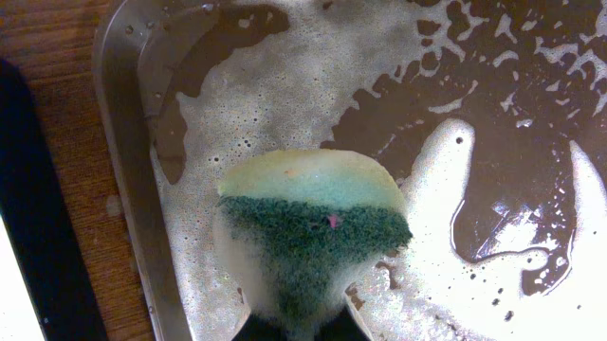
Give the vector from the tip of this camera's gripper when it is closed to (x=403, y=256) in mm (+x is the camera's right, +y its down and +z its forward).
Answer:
(57, 14, 78)

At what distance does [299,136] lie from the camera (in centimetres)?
16.1

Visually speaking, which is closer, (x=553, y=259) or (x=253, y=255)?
(x=253, y=255)

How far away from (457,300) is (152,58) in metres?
0.213

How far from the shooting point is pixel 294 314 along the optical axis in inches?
2.52

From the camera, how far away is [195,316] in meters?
0.167

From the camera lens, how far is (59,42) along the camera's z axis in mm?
149

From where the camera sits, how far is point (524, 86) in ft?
0.552

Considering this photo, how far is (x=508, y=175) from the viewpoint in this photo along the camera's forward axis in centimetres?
17.3

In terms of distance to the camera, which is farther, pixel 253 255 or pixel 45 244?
pixel 45 244

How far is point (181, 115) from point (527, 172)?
193 millimetres

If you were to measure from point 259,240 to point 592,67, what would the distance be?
210 millimetres

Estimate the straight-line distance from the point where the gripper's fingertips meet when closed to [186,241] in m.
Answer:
0.091

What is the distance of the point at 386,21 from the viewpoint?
0.159 m

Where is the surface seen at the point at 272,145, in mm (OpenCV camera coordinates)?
(-17, -14, 161)

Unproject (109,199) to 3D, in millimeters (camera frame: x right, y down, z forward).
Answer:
(-101, 15, 158)

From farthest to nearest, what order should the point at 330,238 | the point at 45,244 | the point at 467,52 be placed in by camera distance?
the point at 467,52
the point at 45,244
the point at 330,238

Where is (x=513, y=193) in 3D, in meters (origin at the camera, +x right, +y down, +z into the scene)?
(0.119, 0.013, 0.174)

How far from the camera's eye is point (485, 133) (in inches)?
6.66

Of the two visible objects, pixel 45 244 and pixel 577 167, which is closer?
pixel 45 244

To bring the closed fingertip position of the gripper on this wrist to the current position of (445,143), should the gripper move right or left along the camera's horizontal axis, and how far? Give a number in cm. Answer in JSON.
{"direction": "right", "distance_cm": 7.8}

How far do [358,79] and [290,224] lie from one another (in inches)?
4.31

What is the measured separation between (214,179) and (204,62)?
59mm

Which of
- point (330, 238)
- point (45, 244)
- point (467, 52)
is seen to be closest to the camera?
point (330, 238)

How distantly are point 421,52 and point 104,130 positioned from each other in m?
0.168

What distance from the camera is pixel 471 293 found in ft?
0.586

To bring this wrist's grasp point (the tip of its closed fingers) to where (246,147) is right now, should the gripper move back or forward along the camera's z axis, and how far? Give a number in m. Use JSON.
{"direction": "forward", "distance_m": 0.064}
